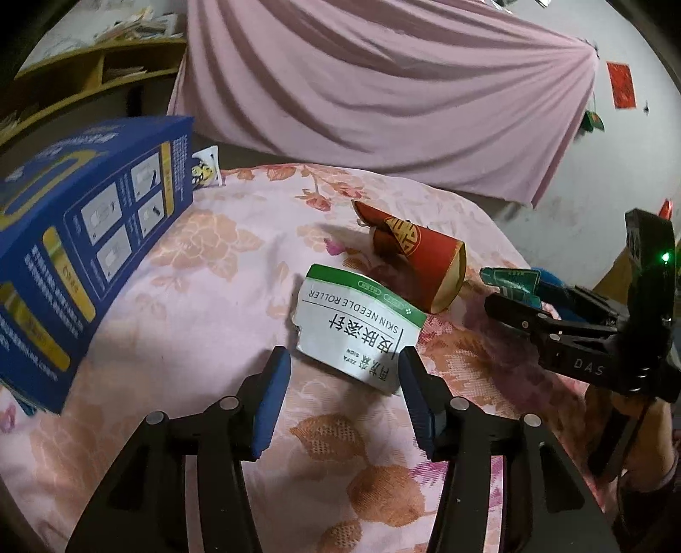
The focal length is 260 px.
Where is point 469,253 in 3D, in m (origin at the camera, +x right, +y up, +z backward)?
(0.149, 0.038, -0.277)

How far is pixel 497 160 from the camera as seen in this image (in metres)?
0.952

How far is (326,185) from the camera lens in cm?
28.3

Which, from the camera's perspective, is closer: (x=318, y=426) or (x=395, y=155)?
(x=318, y=426)

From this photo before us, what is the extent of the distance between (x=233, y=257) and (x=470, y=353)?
16.5cm

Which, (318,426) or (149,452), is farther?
(318,426)

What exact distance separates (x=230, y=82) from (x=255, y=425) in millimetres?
1093

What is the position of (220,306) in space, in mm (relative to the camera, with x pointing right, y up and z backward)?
(-66, -11, -133)

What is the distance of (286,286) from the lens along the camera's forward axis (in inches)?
6.03

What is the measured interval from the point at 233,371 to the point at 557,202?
1795mm

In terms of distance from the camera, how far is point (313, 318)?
12.7 cm

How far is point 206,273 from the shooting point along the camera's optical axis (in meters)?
0.142

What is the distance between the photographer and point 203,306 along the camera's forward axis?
12.9 cm

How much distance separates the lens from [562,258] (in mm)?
1425

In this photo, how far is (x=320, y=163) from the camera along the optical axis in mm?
994

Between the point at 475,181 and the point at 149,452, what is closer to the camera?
the point at 149,452

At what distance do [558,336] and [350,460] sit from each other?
0.438ft

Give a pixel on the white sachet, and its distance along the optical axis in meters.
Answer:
(353, 328), 0.122 meters
